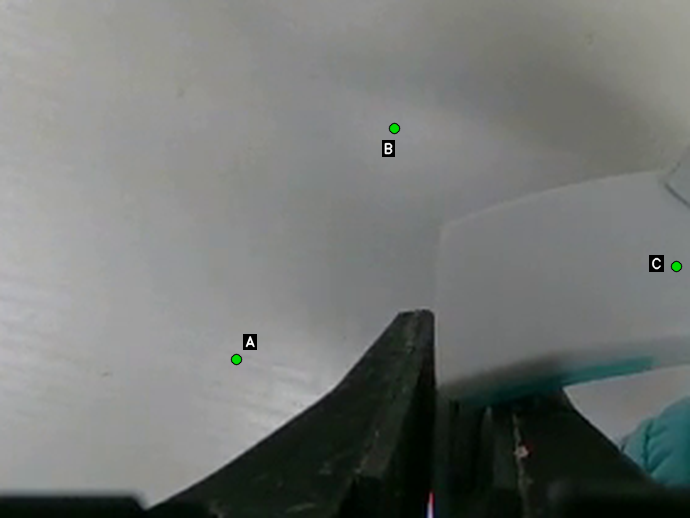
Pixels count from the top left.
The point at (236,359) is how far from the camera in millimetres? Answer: Approx. 316mm
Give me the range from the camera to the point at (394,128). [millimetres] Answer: Approx. 302mm
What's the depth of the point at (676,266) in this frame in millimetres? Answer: Approx. 104mm
